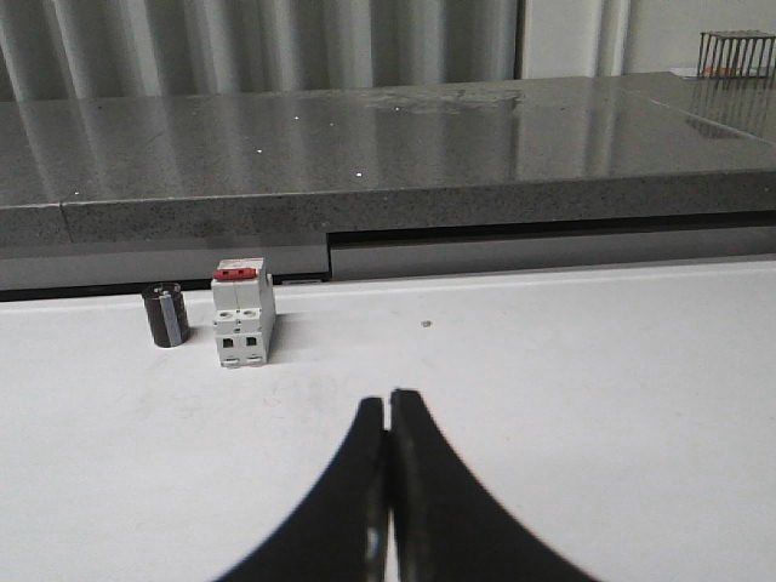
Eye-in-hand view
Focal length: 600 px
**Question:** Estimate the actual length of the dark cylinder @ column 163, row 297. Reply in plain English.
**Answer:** Based on the photo, the length of the dark cylinder @ column 163, row 297 is estimated at 5.4 centimetres.

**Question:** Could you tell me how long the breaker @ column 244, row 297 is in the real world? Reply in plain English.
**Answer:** At its longest, the breaker @ column 244, row 297 measures roughly 8.2 centimetres.

